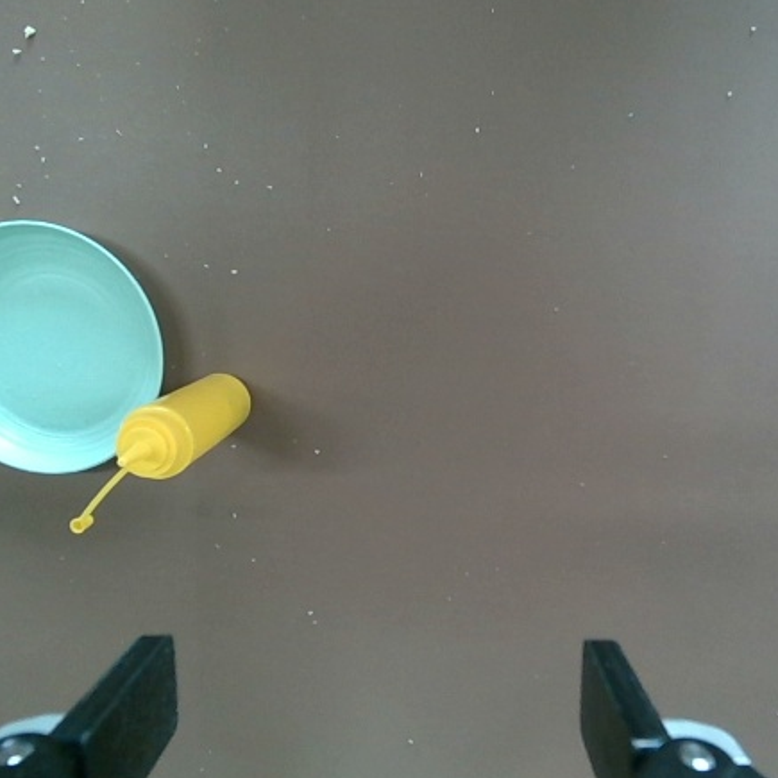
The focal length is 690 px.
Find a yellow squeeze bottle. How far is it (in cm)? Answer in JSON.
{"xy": [174, 428], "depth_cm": 41.5}
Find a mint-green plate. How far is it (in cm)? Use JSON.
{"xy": [36, 328], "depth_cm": 55.4}
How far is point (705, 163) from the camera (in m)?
0.515
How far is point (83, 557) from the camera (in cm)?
59.9
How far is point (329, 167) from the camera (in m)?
0.525
